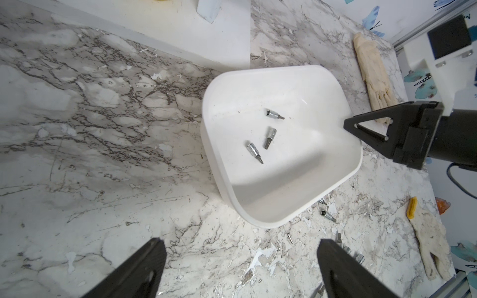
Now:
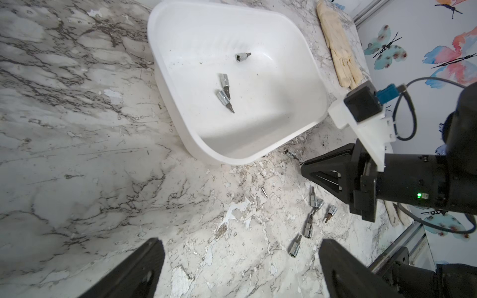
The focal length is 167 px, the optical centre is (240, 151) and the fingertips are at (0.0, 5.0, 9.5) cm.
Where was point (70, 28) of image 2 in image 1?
[138, 92]
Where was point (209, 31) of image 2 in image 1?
[250, 87]
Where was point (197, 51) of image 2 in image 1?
[237, 102]
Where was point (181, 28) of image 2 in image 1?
[227, 90]
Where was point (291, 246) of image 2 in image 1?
[313, 296]
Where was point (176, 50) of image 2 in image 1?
[219, 104]
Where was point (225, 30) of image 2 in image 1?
[263, 85]
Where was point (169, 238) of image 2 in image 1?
[202, 281]
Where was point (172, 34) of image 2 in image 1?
[218, 95]
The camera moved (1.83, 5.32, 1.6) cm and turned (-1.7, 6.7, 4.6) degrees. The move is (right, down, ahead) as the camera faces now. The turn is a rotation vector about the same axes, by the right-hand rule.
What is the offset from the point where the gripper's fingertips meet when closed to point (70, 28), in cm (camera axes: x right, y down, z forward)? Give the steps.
Match in image 1: (138, 92)
Lens distortion: small
With the camera's turn undone = (138, 92) rotated by (1.7, -6.7, -4.6) degrees = (102, 91)
Disparity in y = 91 - 28 = 63 px
Pixels from centre = 91 - 151 = -60 px
Depth = (focal length × move down - pixels from centre × move ahead) / disparity = (167 × 5.32 - (-60) × 1.6) / 63 = (888.44 - (-96)) / 63 = 984.44 / 63 = 15.6 cm
Right of the camera ≈ -15.8 cm
Down from the camera ≈ -10.8 cm
From the fingertips = (right, down, depth) - fingertips = (-15.8, -10.8, 15.6) - (0.0, 5.0, 9.5) = (-15.8, -15.8, 6.1) cm
Between the fingers? no
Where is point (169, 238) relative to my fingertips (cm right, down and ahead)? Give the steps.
Match in image 1: (202, 281)
Lens distortion: small
With the camera's turn undone = (202, 281) rotated by (1.7, -6.7, -4.6) degrees = (193, 280)
Disparity in y = 280 - 238 = 42 px
Pixels from centre = 280 - 151 = 129 px
Depth = (focal length × move down - pixels from centre × move ahead) / disparity = (167 × 5.32 - 129 × 1.6) / 42 = (888.44 - 206.4) / 42 = 682.04 / 42 = 16.2 cm
Right of the camera ≈ -6.9 cm
Down from the camera ≈ 7.8 cm
From the fingertips = (right, down, depth) - fingertips = (-6.9, 7.8, 16.2) - (0.0, 5.0, 9.5) = (-6.9, 2.8, 6.7) cm
Between the fingers? no
